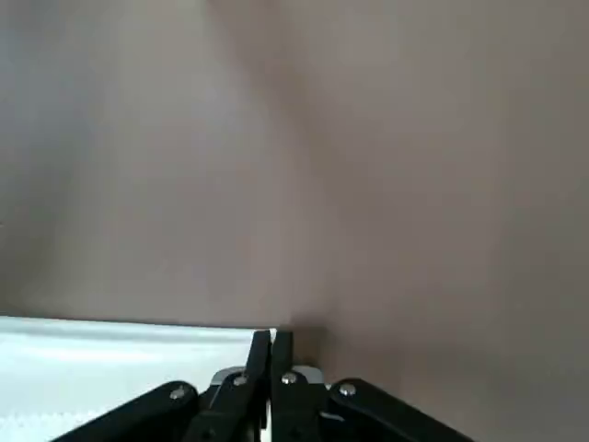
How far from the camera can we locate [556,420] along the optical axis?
0.137 m

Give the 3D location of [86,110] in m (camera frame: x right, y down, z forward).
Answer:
(-0.138, -0.074, 0.234)

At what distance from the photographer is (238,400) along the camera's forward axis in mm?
99

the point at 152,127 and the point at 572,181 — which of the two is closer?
the point at 572,181

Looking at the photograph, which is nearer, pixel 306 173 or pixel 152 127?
pixel 306 173

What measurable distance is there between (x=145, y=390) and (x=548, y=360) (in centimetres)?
17.9

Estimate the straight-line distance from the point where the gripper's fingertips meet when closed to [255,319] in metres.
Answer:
0.022

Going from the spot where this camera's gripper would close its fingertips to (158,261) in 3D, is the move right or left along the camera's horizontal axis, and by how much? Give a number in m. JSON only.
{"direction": "left", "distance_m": 0.066}

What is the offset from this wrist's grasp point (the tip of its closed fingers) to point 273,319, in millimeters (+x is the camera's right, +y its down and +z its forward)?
(-2, -8, 15)

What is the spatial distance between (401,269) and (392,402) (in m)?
0.076

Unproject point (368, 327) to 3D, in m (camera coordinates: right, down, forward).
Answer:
(0.033, 0.047, 0.160)

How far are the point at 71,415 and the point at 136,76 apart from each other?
0.200 meters

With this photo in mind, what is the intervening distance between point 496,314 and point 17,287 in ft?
0.845

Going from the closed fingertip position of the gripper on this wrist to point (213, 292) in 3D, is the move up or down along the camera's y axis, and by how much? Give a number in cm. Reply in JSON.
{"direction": "up", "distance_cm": 1.9}

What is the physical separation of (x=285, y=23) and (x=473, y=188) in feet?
0.486

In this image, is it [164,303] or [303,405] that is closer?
[303,405]

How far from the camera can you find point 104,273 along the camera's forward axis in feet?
0.652

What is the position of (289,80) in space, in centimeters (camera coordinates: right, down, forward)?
(-0.4, -8.2, 20.6)

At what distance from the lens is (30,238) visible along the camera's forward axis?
8.55 inches

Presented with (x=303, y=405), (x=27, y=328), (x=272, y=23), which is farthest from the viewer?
(x=272, y=23)

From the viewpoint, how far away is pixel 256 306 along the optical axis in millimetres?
174

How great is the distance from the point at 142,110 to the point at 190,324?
0.138m

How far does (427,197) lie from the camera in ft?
0.559

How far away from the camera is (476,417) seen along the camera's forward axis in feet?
0.467

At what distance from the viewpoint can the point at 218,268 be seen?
0.184m

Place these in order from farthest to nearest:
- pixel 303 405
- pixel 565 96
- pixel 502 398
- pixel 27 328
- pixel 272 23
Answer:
pixel 272 23
pixel 27 328
pixel 565 96
pixel 502 398
pixel 303 405

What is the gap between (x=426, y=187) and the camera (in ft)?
0.564
